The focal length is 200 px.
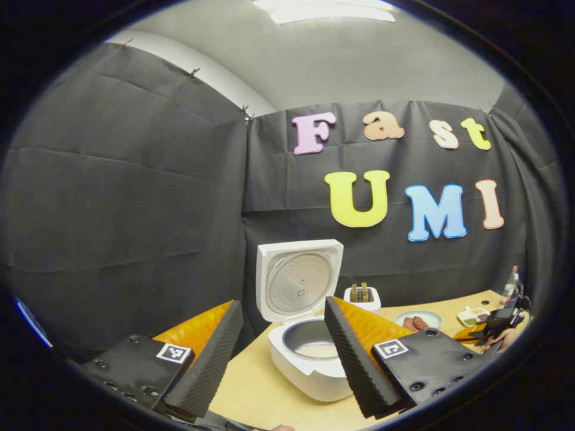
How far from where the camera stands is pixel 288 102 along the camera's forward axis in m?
2.949

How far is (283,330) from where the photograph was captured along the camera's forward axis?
1.528 feet

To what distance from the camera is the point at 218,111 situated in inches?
45.89

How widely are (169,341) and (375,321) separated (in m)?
0.126

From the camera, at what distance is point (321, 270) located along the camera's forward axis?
55.3 cm

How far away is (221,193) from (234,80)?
2525 mm

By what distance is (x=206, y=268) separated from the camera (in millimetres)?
950

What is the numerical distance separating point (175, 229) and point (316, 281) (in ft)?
2.267

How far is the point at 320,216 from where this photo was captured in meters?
1.079

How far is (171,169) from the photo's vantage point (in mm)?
791

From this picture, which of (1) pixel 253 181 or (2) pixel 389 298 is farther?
(1) pixel 253 181

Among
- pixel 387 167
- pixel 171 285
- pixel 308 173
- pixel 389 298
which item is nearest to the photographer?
pixel 171 285

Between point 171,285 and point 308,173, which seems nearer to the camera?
point 171,285

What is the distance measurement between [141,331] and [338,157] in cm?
149.5

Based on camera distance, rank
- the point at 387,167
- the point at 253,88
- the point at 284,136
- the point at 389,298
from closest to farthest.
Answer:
the point at 389,298
the point at 387,167
the point at 284,136
the point at 253,88

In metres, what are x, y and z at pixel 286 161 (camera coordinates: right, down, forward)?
(-0.007, -0.420, 1.256)

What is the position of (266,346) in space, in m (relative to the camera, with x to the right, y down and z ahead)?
(-0.069, 0.549, 0.544)

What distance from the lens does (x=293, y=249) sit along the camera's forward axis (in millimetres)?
486

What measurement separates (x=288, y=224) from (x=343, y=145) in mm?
663

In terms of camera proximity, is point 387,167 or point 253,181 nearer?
point 387,167

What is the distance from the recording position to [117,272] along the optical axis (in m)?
0.477

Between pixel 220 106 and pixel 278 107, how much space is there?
2430mm

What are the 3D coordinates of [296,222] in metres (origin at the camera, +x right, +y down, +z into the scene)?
(0.052, 0.050, 1.132)
